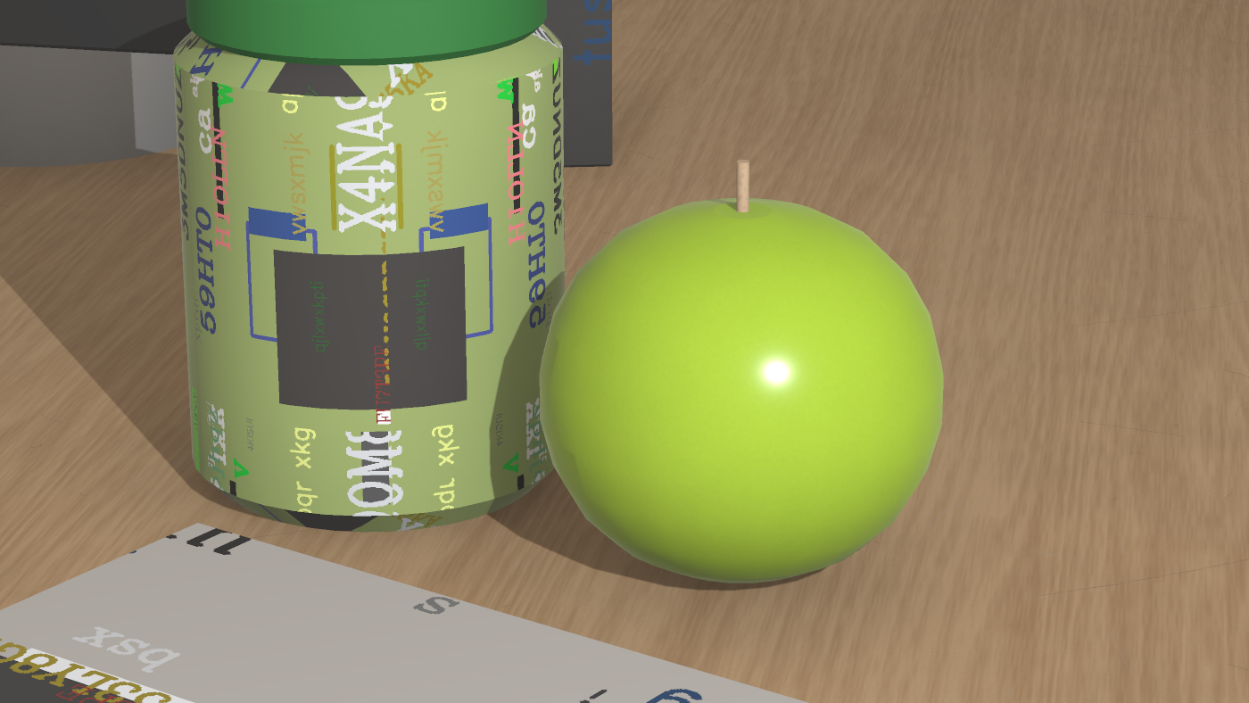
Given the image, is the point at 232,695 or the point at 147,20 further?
the point at 147,20

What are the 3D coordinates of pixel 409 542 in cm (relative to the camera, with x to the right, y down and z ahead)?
(-4.5, 4.0, 68.5)

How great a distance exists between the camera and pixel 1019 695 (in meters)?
0.613

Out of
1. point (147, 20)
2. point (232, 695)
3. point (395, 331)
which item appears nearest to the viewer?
point (232, 695)

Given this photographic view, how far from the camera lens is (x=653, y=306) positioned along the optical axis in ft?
2.068

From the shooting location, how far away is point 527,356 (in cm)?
69.0

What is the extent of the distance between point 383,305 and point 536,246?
38 millimetres

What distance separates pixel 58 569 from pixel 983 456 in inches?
8.15

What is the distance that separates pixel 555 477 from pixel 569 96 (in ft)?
0.830

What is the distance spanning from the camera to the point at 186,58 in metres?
0.678

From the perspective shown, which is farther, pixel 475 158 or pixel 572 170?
pixel 572 170

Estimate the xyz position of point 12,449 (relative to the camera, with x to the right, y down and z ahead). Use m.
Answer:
(-0.138, 0.022, 0.738)

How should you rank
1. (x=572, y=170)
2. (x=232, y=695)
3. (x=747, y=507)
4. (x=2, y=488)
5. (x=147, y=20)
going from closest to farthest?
(x=232, y=695)
(x=747, y=507)
(x=2, y=488)
(x=147, y=20)
(x=572, y=170)

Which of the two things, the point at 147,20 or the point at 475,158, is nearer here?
the point at 475,158

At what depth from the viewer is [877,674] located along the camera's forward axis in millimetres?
622

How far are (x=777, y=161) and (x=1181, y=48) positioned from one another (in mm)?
199

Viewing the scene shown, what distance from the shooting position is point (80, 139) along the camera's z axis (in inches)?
37.87

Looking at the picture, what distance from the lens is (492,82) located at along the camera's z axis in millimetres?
664

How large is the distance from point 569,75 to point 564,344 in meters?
0.316

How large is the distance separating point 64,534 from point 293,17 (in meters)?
0.123

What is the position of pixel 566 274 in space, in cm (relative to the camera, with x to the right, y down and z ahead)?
(-1.5, -2.0, 86.1)

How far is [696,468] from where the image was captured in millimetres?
626

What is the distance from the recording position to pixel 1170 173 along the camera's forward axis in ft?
3.123
